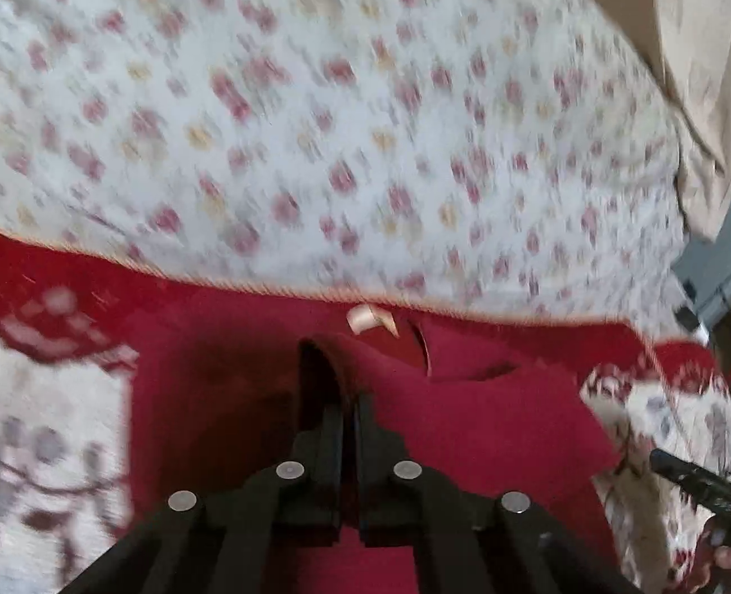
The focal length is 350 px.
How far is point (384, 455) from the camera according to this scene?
3.40 inches

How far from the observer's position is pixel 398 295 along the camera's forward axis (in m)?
0.377

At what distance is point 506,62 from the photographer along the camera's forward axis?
1.052 feet

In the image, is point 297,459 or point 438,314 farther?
point 438,314

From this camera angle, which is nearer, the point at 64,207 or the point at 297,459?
the point at 297,459

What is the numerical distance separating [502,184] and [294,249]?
256mm

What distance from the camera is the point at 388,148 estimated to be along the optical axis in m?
0.316

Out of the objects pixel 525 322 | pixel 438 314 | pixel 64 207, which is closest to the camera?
pixel 64 207

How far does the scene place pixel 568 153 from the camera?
16.30 inches

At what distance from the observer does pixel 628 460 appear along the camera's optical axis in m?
0.298

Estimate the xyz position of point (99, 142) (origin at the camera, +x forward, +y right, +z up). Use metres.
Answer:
(0.223, -0.239, 0.146)

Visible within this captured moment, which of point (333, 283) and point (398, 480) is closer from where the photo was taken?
point (398, 480)

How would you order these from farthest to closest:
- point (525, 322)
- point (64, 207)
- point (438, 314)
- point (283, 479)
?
1. point (525, 322)
2. point (438, 314)
3. point (64, 207)
4. point (283, 479)

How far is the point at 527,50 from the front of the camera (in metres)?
0.314

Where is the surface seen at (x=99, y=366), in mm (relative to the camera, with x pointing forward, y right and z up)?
(184, -183, -46)

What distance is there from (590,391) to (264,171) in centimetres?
47.1

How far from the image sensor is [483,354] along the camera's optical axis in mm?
347

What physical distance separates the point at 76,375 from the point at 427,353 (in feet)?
0.965

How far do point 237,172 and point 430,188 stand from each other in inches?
7.48

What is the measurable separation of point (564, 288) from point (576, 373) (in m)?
0.124

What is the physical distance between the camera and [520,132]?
0.376 meters

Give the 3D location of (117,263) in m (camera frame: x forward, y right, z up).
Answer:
(0.267, -0.234, 0.035)

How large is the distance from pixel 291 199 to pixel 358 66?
14.9 centimetres
